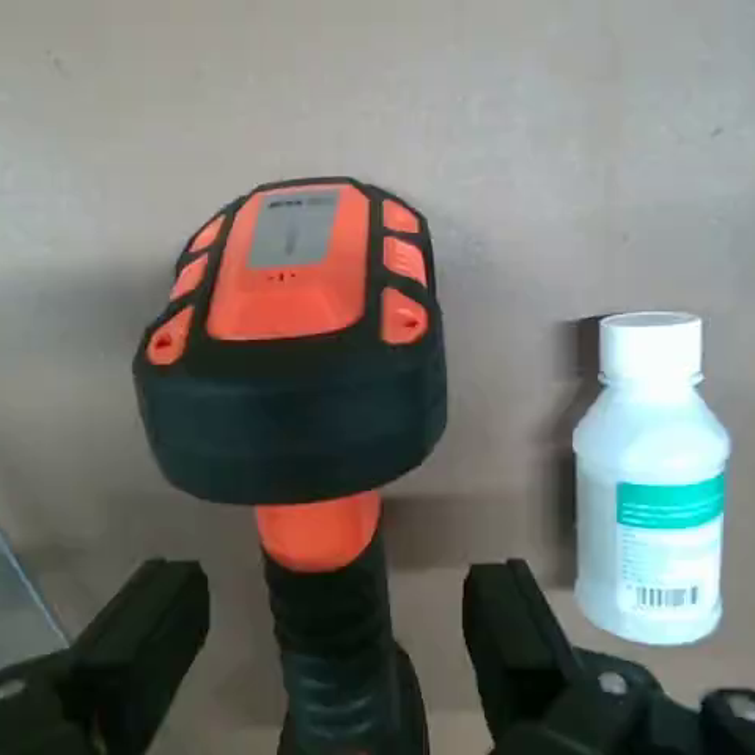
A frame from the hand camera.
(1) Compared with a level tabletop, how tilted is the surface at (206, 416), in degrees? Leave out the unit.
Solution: 17
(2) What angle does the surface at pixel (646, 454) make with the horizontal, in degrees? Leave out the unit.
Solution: 30
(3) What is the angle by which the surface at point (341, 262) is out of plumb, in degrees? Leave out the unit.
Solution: 26
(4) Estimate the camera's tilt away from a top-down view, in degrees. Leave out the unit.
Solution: 14
